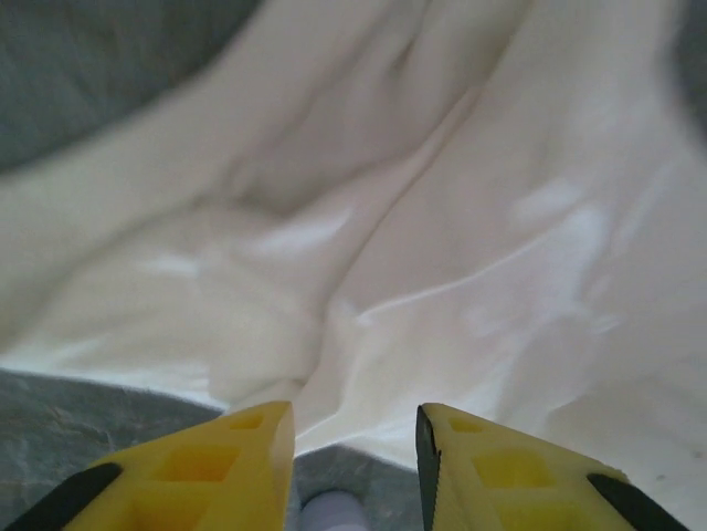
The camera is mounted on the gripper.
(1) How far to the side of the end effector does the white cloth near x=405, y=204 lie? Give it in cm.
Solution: Best guess: 2.1 cm to the right.
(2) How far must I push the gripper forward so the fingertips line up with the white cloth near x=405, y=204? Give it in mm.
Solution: About 104 mm, forward only.
